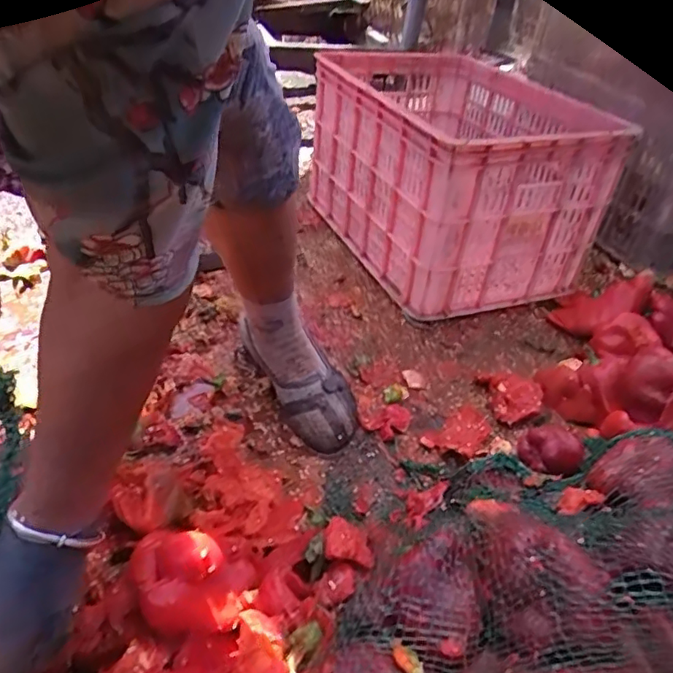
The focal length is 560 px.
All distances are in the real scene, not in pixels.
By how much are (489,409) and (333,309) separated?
28.8 cm

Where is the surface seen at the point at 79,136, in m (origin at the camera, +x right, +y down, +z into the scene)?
(-0.099, -0.077, 0.217)

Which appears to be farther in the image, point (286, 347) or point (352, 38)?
point (352, 38)

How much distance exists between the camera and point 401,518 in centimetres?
59.9

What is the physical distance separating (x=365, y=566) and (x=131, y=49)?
0.42m

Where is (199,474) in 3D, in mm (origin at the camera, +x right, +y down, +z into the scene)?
(-141, 143, 580)

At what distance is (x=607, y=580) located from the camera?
341mm

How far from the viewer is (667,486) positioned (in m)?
0.49

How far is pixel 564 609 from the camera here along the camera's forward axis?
34.2 centimetres

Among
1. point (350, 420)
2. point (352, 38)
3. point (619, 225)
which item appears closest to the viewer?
point (350, 420)

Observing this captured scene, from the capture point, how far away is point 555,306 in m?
0.98

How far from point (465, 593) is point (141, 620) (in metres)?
0.25

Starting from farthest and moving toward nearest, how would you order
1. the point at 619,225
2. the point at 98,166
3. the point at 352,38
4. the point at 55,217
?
the point at 352,38, the point at 619,225, the point at 55,217, the point at 98,166

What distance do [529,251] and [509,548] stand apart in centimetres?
57.6

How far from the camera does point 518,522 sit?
42.5 cm

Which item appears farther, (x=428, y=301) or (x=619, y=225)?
(x=619, y=225)

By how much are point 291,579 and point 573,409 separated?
0.46m

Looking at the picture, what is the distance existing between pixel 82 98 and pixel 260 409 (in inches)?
21.26

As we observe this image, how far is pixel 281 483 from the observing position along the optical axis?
0.62m

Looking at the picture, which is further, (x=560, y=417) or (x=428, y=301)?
(x=428, y=301)

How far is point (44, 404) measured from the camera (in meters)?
0.35

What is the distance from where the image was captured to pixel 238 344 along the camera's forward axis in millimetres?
802

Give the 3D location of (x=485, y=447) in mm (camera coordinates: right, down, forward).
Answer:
(178, 133, 674)
